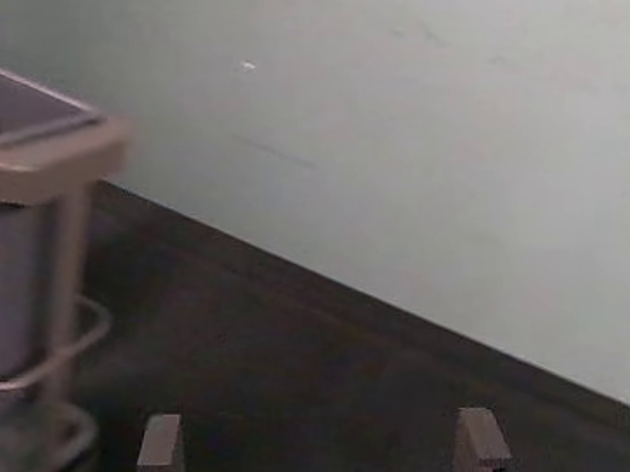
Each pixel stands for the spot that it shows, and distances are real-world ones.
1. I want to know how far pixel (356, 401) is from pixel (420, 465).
0.049m
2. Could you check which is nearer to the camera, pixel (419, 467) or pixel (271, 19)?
pixel (419, 467)
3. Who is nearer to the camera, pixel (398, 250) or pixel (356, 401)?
pixel (356, 401)
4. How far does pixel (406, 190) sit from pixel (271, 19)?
0.244m
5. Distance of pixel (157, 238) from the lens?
0.483m
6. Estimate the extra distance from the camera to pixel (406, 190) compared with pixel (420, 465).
0.411m
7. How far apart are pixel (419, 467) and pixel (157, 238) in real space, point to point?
0.236m
